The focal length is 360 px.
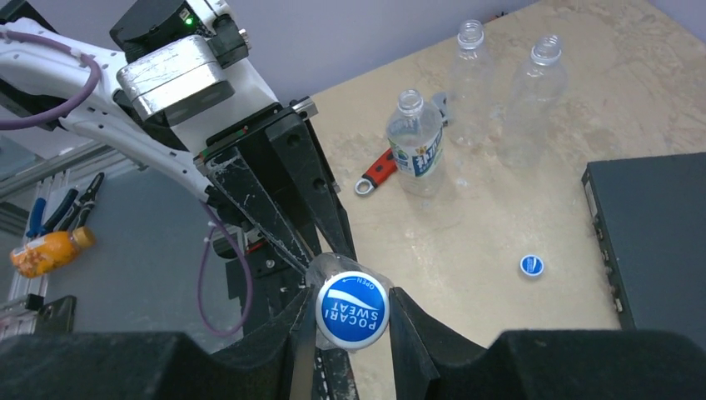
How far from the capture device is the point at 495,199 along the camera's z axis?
0.551 meters

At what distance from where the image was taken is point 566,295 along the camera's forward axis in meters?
0.465

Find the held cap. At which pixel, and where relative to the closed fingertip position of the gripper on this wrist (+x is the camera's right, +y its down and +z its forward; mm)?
[351, 311], offset (0, 1, -20)

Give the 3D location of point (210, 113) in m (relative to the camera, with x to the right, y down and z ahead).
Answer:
(-0.084, -0.051, 0.202)

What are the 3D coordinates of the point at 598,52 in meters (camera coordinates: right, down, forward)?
(0.421, -0.268, 0.629)

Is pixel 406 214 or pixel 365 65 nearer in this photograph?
pixel 406 214

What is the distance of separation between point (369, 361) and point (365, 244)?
0.562ft

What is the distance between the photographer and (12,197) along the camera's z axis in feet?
3.148

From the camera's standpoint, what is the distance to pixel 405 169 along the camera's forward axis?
520 millimetres

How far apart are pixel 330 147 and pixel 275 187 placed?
0.455 m

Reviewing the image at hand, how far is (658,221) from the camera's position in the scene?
17.19 inches

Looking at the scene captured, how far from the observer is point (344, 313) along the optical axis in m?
0.126

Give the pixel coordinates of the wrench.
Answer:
[378,171]

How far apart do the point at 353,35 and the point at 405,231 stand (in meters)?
0.408

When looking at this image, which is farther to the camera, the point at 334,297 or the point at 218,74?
the point at 218,74

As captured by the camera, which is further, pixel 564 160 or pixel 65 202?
pixel 65 202

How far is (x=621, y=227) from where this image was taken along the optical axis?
44.4 centimetres

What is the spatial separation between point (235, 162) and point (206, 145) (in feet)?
0.091

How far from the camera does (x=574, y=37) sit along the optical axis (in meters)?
0.658
